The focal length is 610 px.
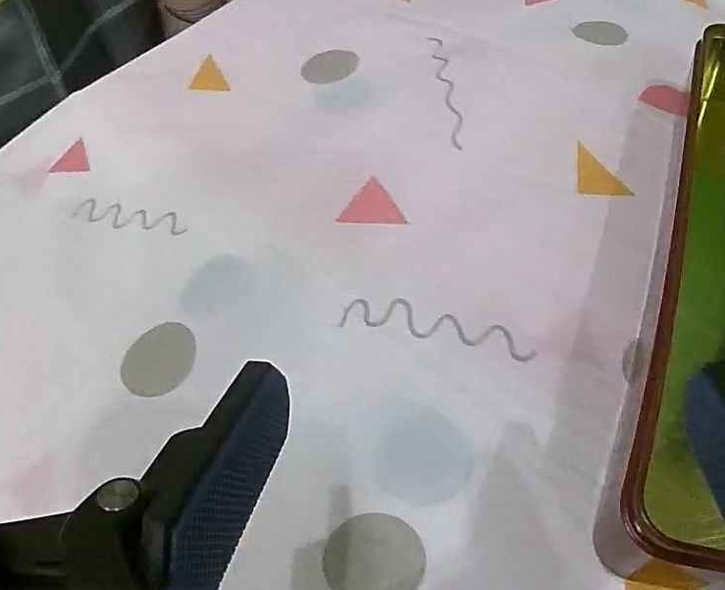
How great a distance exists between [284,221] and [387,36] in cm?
13.9

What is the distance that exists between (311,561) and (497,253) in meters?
0.131

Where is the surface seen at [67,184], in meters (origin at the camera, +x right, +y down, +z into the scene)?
(-0.155, -0.050, 0.283)

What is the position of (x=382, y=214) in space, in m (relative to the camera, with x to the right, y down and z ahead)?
(0.008, -0.032, 0.244)

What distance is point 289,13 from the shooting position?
34.4cm

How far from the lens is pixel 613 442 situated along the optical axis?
181mm

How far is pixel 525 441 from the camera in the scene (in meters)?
0.187

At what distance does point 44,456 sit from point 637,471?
0.655 ft

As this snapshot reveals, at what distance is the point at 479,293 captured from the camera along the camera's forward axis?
8.59 inches

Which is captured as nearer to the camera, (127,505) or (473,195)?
(127,505)

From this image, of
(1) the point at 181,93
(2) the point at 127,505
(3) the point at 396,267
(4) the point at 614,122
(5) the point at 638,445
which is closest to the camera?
(2) the point at 127,505

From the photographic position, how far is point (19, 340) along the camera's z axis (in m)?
0.232

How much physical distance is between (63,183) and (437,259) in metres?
0.198

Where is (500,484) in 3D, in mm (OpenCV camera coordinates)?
(41, 60, 181)

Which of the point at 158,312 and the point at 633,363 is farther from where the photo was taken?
the point at 158,312

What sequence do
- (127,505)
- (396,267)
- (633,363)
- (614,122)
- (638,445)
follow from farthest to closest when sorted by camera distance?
(614,122) → (396,267) → (633,363) → (638,445) → (127,505)

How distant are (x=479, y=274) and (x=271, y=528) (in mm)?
118

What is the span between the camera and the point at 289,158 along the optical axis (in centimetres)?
27.0

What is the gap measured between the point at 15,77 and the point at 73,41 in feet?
0.273

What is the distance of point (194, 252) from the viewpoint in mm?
246

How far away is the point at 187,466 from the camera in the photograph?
89mm

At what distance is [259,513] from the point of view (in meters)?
0.187

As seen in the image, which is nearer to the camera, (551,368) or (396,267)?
(551,368)
